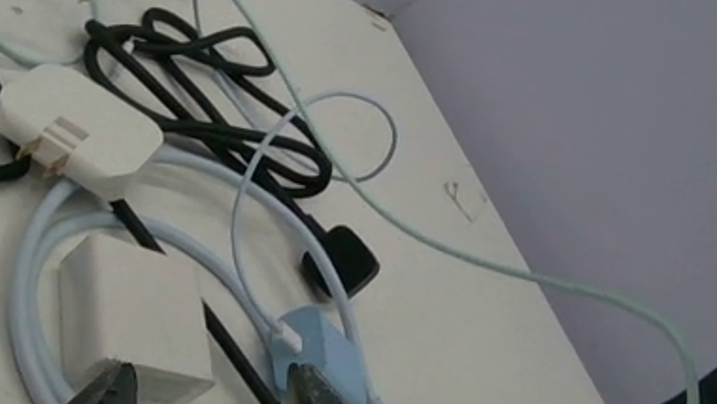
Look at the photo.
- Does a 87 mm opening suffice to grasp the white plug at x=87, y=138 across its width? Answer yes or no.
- yes
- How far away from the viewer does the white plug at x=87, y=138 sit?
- Roughly 0.307 m from the viewpoint.
